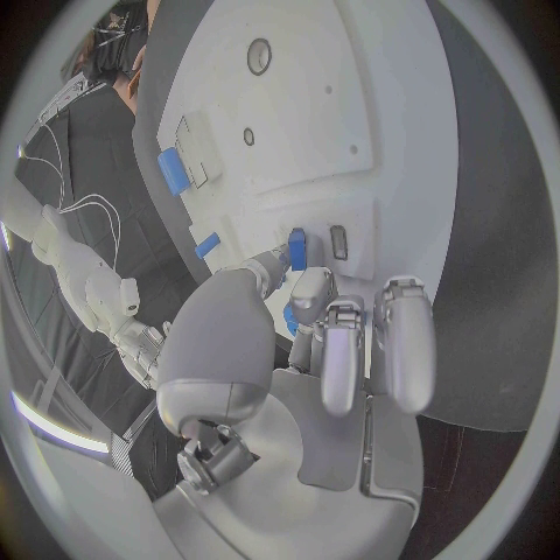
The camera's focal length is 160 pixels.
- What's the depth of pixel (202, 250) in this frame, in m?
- ~0.210 m
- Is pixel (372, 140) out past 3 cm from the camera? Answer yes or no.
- yes
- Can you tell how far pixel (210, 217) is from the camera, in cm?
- ~22.9 cm
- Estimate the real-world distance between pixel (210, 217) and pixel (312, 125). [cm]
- ~20.1 cm
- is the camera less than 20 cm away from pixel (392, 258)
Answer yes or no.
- yes
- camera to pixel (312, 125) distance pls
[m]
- ~0.078 m
